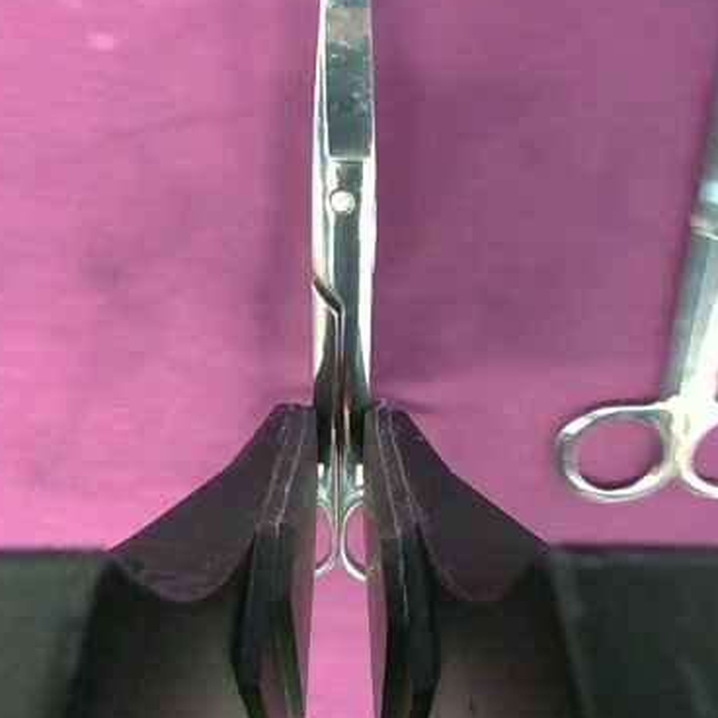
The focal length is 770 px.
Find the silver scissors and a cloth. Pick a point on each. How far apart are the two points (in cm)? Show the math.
Silver scissors: at (344, 172), depth ≈ 12.1 cm
Cloth: at (20, 71), depth ≈ 13.3 cm
Difference across the image ≈ 6.0 cm
Depth difference = 13.3 - 12.1 = 1.2 cm
Distance = √(difference across the image² + depth difference²) = √(6.0² + 1.2²) = 6.1 cm
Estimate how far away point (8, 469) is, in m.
0.184
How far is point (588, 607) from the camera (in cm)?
3.1
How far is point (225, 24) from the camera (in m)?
0.127
